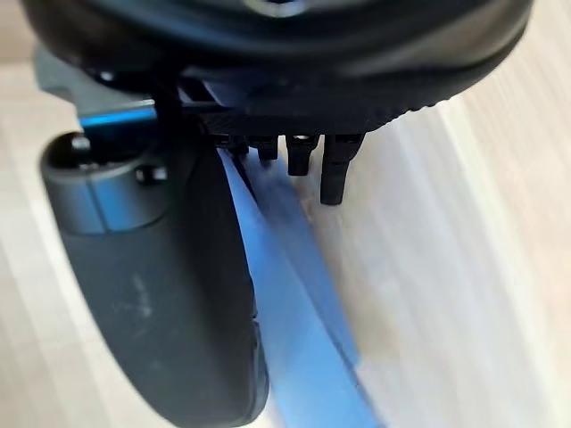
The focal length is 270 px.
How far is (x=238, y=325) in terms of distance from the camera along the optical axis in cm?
7.9

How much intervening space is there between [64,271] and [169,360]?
29.1 centimetres

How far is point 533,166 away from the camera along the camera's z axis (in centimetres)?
15.8

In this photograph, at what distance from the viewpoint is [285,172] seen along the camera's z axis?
0.176 metres

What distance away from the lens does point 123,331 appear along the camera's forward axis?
0.062 m

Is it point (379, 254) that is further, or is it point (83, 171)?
point (379, 254)

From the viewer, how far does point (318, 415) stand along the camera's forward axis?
0.563 ft

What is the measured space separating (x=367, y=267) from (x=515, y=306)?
0.303 feet

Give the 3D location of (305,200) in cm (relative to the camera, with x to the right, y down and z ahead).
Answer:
(1.0, -1.1, 18.0)

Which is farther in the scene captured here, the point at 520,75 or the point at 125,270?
the point at 520,75

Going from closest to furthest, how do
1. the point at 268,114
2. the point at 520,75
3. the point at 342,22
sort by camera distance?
the point at 342,22 → the point at 268,114 → the point at 520,75

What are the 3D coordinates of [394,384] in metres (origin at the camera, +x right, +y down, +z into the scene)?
(0.071, 0.114, 0.183)

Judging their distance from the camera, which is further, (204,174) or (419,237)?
(419,237)

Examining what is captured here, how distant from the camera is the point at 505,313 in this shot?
16.8 centimetres

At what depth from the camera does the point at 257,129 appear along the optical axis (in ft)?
0.251

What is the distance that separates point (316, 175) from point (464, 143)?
91 millimetres

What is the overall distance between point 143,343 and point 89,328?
0.936 ft

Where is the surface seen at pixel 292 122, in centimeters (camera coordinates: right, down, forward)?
(0.0, -2.4, 6.9)

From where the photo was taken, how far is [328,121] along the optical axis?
6.7 centimetres

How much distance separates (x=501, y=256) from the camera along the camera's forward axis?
0.165 m

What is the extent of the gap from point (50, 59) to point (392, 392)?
231 millimetres

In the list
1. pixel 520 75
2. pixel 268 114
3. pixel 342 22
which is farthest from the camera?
pixel 520 75

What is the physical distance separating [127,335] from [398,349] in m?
0.172
